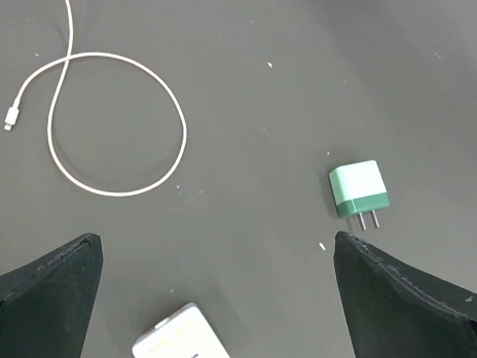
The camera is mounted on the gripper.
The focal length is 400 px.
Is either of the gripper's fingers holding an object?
No, the gripper's fingers are not holding anything.
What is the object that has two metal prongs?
A plug-in power adapter
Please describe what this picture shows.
A white cable, a green and white plug adapter, and a partly visible white object lie on a grey speckled surface, with two dark gripper fingers at the lower edges of the view.
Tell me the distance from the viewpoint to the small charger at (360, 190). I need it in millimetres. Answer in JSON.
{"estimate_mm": 356}
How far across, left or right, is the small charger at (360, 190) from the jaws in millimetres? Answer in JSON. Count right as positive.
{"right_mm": 128}
